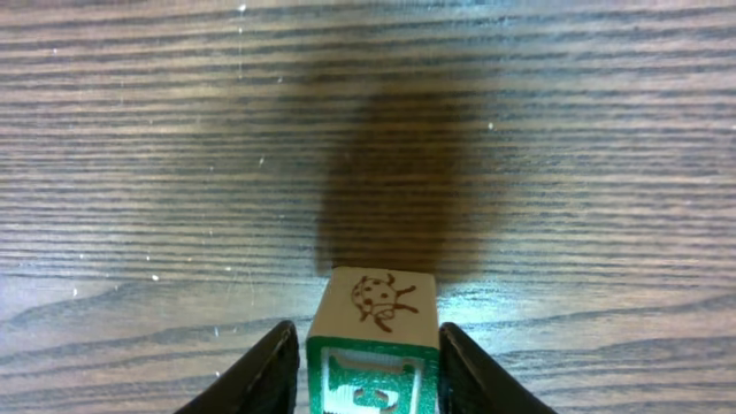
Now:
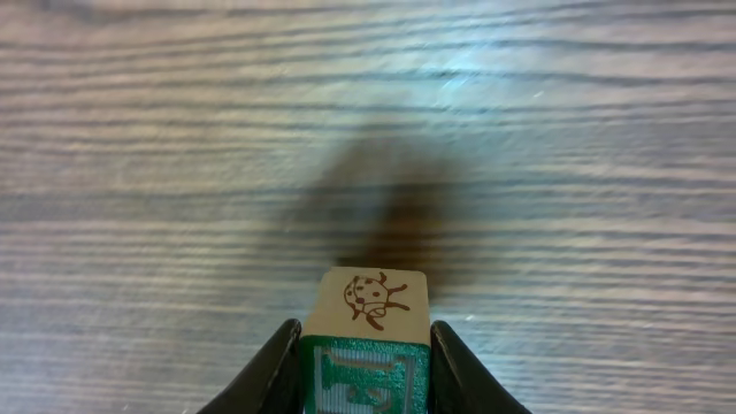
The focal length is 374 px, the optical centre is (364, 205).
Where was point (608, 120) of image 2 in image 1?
out of view
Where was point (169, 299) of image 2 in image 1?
[103, 120]
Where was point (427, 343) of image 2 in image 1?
on the gripper
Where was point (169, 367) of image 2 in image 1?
[120, 207]
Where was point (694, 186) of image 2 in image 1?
out of view
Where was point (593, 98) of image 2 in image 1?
out of view
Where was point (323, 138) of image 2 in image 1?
out of view
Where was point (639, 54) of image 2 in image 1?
out of view
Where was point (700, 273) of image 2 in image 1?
out of view
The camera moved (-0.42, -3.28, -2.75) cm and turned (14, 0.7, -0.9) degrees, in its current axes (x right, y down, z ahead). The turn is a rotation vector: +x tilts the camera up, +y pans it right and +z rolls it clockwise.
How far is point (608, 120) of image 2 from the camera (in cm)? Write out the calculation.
Match in image 1: out of view, so can't triangulate
Depth by eye ≈ 10.9 cm
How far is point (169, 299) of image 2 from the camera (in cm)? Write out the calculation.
Match in image 1: (103, 120)
Lens distortion: small
Without the rotation = (103, 120) rotated by (-14, -0.7, 0.9) degrees = (104, 208)
Disparity in y = 208 - 299 = -91 px
Pixels from centre = 208 - 205 = 3 px
Depth = (focal length × move down - pixels from centre × move ahead) / disparity = (374 × (-3.28) - 3 × (-2.75)) / (-91) = (-1226.72 - (-8.25)) / (-91) = -1218.47 / (-91) = 13.4 cm
